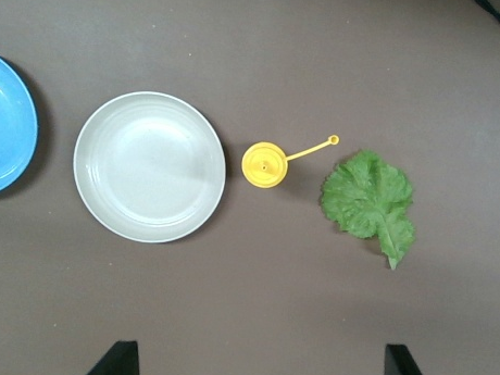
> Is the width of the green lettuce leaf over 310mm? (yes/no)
no
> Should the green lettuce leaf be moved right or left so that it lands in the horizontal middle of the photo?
left
